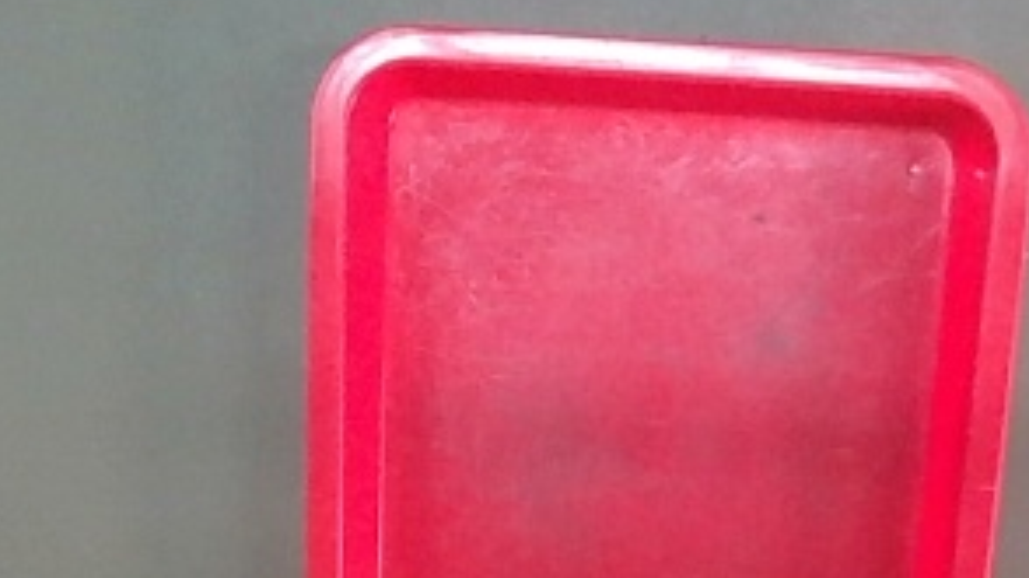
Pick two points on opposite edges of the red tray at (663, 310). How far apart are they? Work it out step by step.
Physical span ~ 26.2 cm
Edges: (311, 444), (996, 485)
Span in the image = sqrt((996 - 311)**2 + (485 - 444)**2) = 686 px
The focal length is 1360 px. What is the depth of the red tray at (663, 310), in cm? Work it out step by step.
Depth = focal length * physical span / span in the image = 1360 * 26.2 / 686 = 51.9 cm
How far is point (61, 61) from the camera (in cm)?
51.8
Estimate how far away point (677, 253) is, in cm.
52.7
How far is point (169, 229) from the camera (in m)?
0.530
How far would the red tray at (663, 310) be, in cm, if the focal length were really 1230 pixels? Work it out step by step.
Depth = focal length * physical span / span in the image = 1230 * 26.2 / 686 = 47.0 cm
